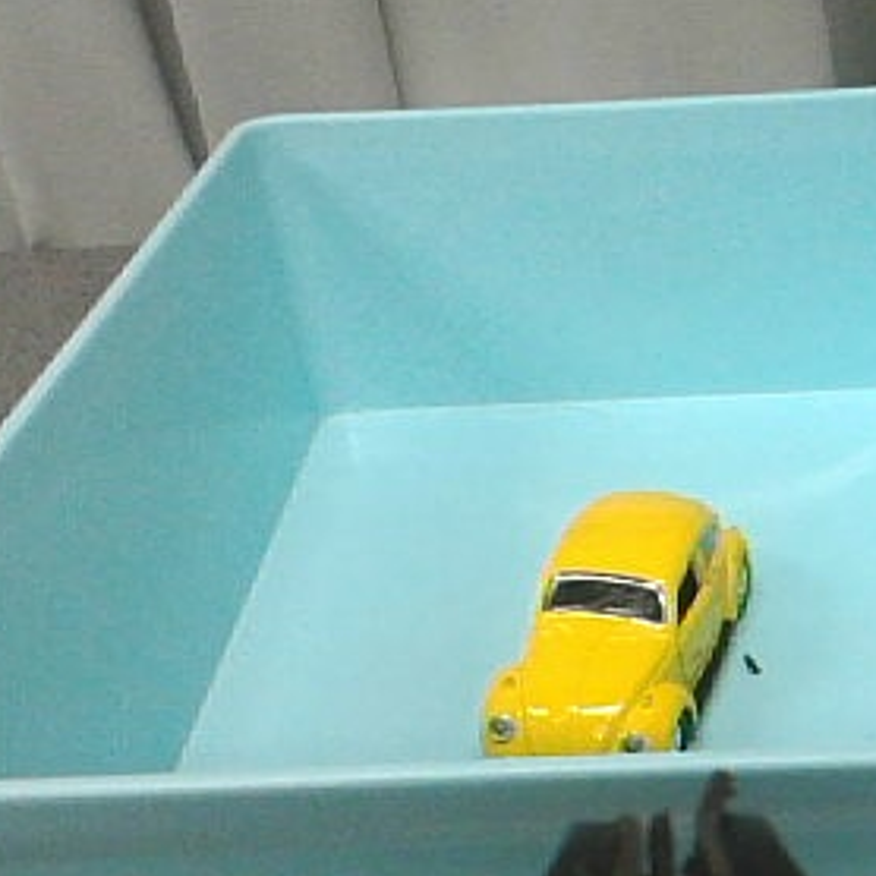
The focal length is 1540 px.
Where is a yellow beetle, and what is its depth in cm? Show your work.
Position in the image: (650, 575)
Endpoints: (538, 606), (706, 671)
Span in pixels = √((706 - 538)² + (671 - 606)²) = 180 px
Real span ≈ 4.3 cm
Depth = focal length × real span / span in pixels = 1540 × 4.3 / 180 = 36.8 cm
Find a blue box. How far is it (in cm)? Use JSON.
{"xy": [70, 716], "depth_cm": 31.4}
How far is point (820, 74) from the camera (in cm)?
66.1
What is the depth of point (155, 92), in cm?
64.1
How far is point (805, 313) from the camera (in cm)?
50.2
